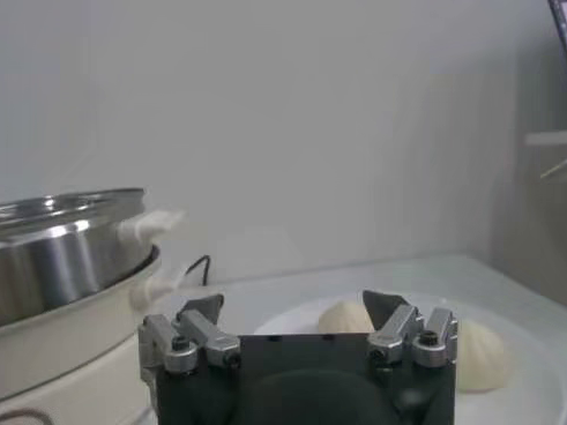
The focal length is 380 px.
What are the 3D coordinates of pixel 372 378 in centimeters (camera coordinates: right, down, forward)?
(3.2, 6.0, 13.6)

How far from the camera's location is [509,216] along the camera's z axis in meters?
0.798

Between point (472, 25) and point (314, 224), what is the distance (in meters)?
0.486

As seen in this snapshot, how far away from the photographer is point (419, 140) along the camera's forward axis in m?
0.748

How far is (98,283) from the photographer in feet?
1.044

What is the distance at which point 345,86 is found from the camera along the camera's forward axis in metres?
0.714

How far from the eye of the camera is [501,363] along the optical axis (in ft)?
1.147

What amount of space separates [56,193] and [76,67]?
0.221 m

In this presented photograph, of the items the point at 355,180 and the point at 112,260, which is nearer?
the point at 112,260

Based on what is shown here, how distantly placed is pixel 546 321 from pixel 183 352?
0.493 m

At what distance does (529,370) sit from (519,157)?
1.848 ft

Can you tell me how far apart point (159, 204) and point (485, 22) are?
0.710 metres

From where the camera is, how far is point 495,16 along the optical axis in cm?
73.1

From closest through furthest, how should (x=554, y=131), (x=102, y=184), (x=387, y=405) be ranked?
(x=387, y=405) < (x=102, y=184) < (x=554, y=131)

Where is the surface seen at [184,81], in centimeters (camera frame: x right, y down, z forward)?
(-17.5, -23.1, 67.4)

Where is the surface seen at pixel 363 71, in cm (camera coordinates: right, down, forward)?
(14.9, -26.4, 71.4)

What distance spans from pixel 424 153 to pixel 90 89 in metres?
0.627

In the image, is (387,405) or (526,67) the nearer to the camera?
(387,405)

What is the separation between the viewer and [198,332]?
0.158 metres

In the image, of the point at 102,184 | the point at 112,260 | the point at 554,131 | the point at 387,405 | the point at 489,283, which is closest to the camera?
the point at 387,405

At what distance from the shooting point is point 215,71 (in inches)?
26.70

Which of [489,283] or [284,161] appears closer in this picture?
[489,283]

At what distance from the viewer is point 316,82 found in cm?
70.5
